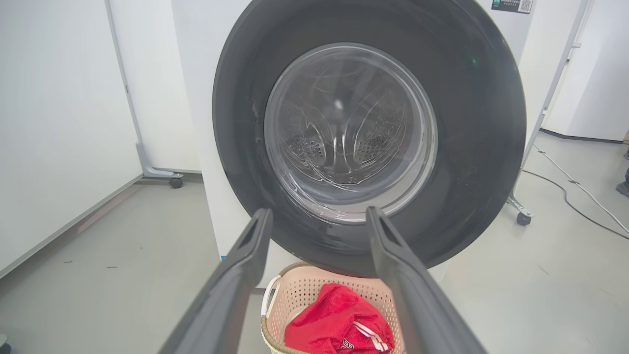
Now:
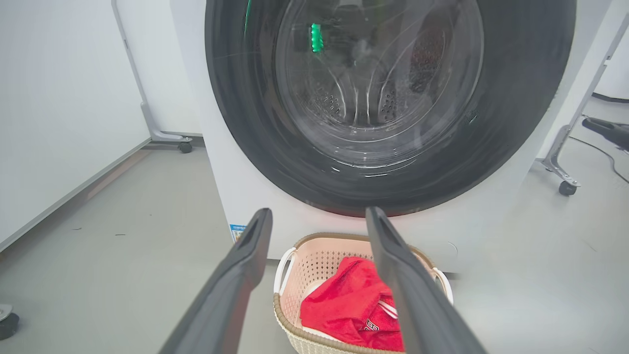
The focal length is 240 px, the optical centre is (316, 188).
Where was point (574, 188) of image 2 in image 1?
[529, 218]
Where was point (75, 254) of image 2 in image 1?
[70, 286]
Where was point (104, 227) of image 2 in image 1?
[98, 260]
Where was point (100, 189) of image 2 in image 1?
[92, 222]
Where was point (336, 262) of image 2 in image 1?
[317, 289]
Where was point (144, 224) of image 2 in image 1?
[137, 257]
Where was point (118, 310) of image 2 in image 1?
[113, 339]
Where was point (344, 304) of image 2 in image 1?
[323, 325]
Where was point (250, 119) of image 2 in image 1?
[244, 166]
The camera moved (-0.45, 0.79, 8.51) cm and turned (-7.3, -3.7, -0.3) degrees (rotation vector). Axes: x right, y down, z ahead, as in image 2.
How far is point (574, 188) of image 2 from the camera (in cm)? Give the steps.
Same point in image 1: (529, 218)
Lens distortion: too large to triangulate
Depth by eye ~ 89.4 cm
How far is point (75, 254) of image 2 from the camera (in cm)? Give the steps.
Same point in image 1: (70, 286)
Lens distortion: too large to triangulate
Depth by eye ~ 53.7 cm
